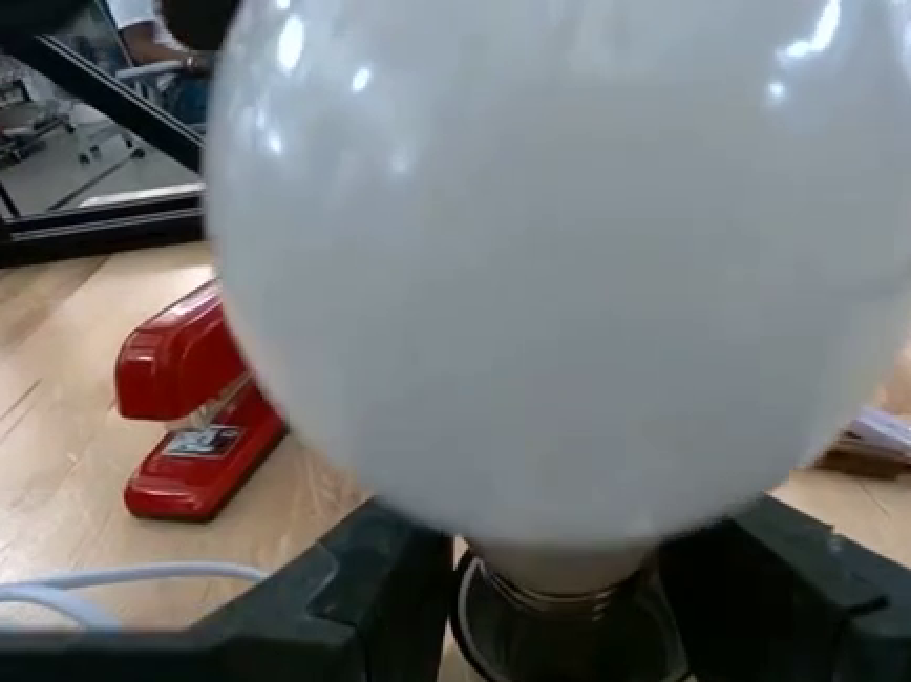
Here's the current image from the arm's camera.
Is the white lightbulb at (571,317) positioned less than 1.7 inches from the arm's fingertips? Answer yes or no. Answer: No
